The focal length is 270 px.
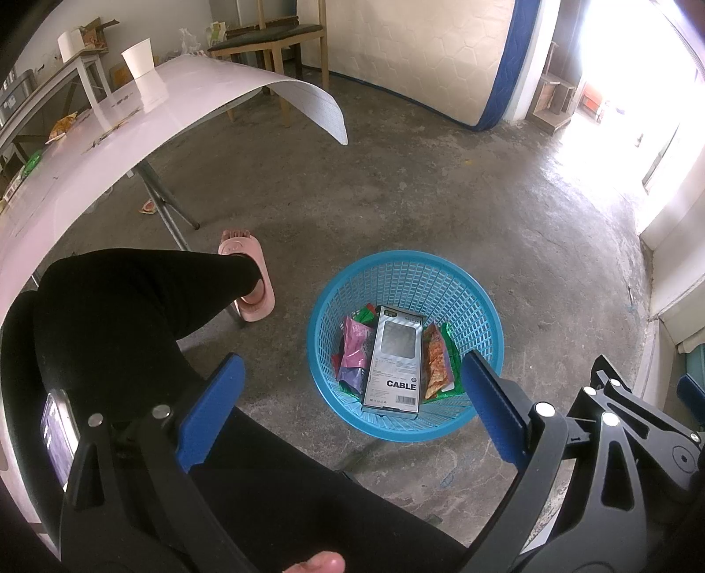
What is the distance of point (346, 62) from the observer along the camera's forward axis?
1.174 meters

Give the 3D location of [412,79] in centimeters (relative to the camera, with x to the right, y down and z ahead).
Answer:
(27.0, -96.1, 99.3)

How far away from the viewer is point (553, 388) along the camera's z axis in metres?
0.466

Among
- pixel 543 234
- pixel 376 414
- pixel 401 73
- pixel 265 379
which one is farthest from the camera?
pixel 401 73

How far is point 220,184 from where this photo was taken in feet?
2.599

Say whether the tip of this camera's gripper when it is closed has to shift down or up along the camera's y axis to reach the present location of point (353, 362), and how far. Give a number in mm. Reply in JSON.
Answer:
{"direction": "down", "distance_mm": 81}

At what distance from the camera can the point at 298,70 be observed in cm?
125.7

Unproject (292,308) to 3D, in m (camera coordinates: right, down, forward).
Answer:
(-0.137, 0.056, 0.574)

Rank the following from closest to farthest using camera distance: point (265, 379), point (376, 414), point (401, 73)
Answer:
point (376, 414)
point (265, 379)
point (401, 73)

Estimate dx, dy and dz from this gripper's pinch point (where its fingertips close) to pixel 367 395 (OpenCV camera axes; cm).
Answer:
(1.6, 12.0, 21.7)

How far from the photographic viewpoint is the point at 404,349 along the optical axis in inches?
16.17

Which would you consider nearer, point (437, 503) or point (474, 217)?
point (437, 503)

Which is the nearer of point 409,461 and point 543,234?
point 409,461

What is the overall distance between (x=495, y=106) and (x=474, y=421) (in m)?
1.170

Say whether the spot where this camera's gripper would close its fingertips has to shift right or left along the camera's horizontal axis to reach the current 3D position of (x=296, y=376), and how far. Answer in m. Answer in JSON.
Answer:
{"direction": "left", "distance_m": 0.116}

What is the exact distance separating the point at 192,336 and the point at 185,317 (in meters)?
0.296

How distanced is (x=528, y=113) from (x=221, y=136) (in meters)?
1.666

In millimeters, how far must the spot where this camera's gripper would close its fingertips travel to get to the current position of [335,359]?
268

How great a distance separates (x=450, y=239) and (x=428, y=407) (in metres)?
0.447

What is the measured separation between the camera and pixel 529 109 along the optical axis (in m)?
1.094

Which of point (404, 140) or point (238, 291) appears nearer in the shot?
point (238, 291)

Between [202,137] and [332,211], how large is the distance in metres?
0.863

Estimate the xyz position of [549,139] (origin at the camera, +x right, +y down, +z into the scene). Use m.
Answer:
(1.086, -0.802, 1.060)

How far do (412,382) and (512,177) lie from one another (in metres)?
0.860

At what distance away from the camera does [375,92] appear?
1.170 metres

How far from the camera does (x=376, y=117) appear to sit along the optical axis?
1007 mm

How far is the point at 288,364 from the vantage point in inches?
20.20
